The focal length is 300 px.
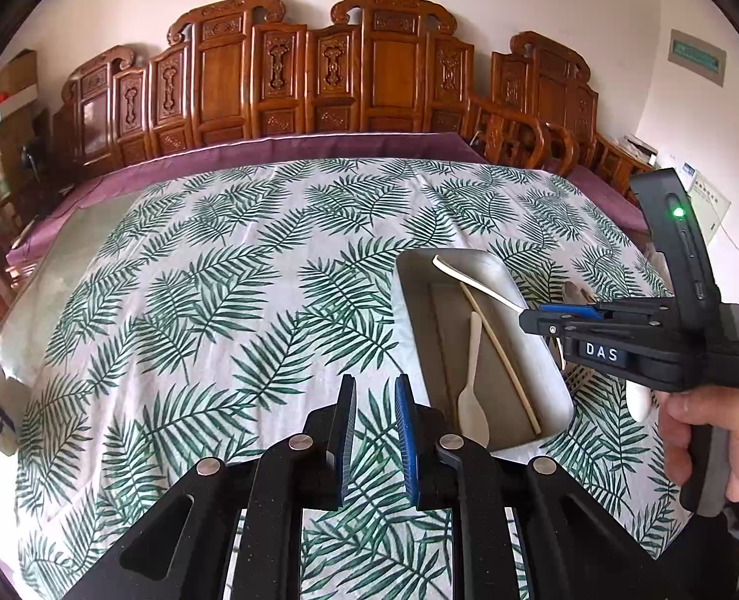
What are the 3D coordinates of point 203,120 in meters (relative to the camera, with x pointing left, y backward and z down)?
(0.688, -0.957, -0.743)

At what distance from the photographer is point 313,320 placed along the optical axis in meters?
0.304

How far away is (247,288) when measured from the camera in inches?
12.82

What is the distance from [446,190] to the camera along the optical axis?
1.711ft

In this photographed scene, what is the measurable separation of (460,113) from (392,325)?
1.204 m

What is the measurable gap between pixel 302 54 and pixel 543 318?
4.146 feet

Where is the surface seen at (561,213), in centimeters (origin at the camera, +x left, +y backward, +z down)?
(-40.1, -52.8, -18.5)

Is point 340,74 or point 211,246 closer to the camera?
point 211,246

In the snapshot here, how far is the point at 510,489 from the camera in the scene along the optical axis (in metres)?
0.062

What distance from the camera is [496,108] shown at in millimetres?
866

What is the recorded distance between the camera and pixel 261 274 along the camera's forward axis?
34.4 cm

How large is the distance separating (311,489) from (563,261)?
484mm

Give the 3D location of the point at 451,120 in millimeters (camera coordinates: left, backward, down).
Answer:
(-350, -1116, -778)

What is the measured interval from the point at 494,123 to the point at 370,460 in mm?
1124

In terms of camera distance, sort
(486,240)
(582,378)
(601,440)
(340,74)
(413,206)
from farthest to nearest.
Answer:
1. (340,74)
2. (413,206)
3. (486,240)
4. (582,378)
5. (601,440)

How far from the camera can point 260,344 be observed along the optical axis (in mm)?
279

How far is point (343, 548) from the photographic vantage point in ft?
0.534

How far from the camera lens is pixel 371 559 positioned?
15.8 cm

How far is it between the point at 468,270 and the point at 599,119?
5.931ft

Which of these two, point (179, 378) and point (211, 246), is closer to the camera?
point (179, 378)

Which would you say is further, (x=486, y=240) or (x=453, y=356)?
(x=486, y=240)

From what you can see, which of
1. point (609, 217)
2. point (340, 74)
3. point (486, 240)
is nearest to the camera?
point (486, 240)

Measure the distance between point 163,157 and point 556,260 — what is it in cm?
139.0
